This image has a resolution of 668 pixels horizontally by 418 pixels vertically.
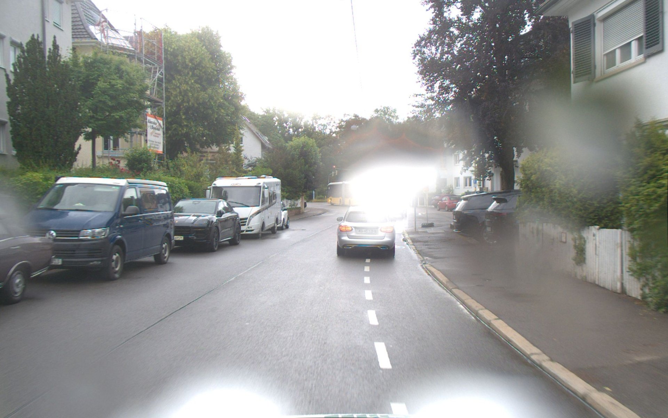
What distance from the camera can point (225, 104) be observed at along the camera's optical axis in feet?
143

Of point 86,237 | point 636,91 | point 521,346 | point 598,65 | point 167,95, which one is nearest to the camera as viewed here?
point 521,346

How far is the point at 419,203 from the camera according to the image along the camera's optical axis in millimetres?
77512

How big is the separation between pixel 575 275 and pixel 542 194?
2.31 m

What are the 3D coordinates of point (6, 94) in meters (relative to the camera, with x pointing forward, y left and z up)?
(19.52, 11.56, 3.66)

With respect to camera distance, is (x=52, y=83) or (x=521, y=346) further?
(x=52, y=83)

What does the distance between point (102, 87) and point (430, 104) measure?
475 inches

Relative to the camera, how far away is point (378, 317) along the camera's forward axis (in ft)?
25.9

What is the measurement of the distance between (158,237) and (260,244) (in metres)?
7.76

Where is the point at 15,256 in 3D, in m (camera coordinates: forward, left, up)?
(8.17, 4.71, -0.71)

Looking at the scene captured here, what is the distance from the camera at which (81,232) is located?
35.1 ft

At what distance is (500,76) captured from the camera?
825 inches

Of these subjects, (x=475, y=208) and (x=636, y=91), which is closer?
(x=636, y=91)

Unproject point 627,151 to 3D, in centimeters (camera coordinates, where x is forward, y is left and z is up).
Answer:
(867, -444, 80)

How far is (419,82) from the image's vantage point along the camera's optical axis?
22.3 meters

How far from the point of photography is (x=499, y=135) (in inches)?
829

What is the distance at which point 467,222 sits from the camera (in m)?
19.9

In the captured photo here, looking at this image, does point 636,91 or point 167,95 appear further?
point 167,95

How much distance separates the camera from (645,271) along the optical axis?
8.30 metres

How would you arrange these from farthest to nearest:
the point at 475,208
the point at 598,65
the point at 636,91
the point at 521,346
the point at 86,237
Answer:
the point at 475,208
the point at 598,65
the point at 636,91
the point at 86,237
the point at 521,346

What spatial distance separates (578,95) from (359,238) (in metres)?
6.88

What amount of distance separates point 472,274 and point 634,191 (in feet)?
13.6

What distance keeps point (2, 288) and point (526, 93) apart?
1930 cm
